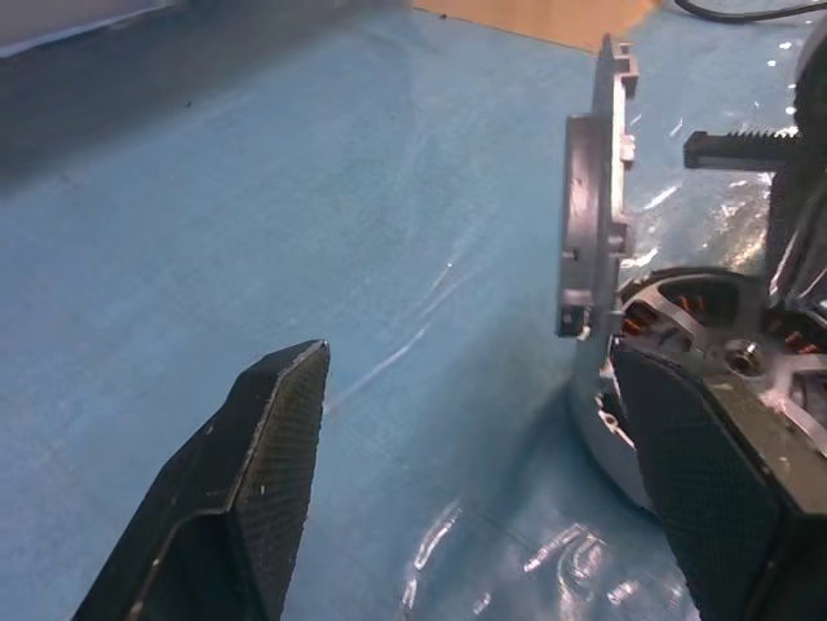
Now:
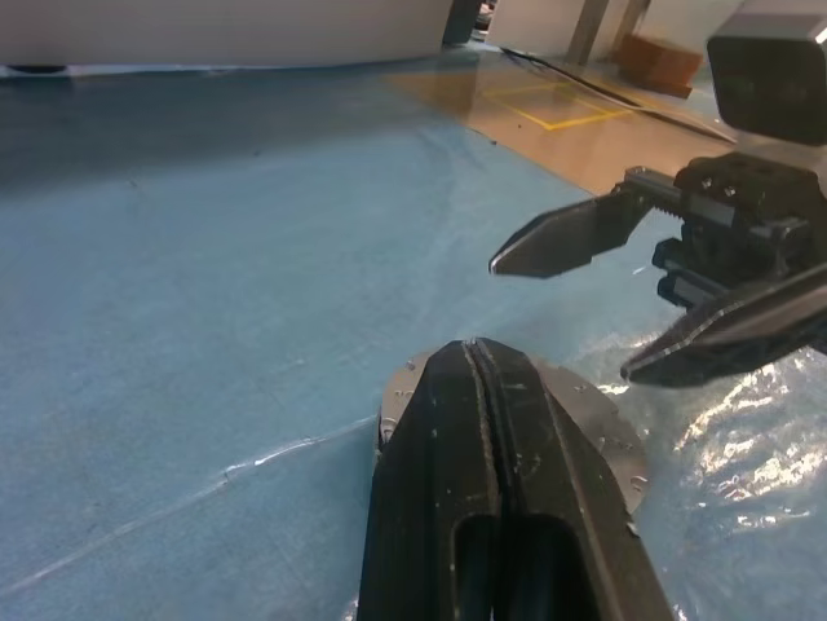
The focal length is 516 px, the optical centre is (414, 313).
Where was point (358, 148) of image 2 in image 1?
[297, 66]
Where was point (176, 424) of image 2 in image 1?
[181, 429]
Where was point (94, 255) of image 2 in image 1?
[47, 269]
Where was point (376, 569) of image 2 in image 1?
on the gripper
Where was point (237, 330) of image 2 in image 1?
[218, 309]
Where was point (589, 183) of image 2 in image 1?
[564, 34]
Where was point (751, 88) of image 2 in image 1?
out of view
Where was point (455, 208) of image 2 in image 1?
[419, 105]
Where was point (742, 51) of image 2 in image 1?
out of view
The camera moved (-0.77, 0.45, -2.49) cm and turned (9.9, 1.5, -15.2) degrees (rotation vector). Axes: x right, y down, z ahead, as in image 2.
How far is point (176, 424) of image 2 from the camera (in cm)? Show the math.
Match in image 1: (181, 429)
Lens distortion: small
With the camera's turn undone = (181, 429) rotated by (-9.9, -1.5, 15.2) degrees = (118, 456)
Shift in x = 118 − 176 = -58 px
Pixels from centre = 118 − 414 = -296 px
Depth = (focal length × move right − pixels from centre × move ahead) / shift = (516 × (-0.77) − (-296) × (-2.49)) / (-58) = (-397.32 − 737.04) / (-58) = -1134.36 / (-58) = 19.6 cm
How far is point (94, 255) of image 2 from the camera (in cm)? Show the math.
Match in image 1: (47, 269)
Lens distortion: small
With the camera's turn undone = (47, 269) rotated by (-9.9, -1.5, 15.2) degrees = (45, 260)
Shift in x = 45 − 94 = -49 px
Pixels from centre = 45 − 414 = -369 px
Depth = (focal length × move right − pixels from centre × move ahead) / shift = (516 × (-0.77) − (-369) × (-2.49)) / (-49) = (-397.32 − 918.81) / (-49) = -1316.13 / (-49) = 26.9 cm
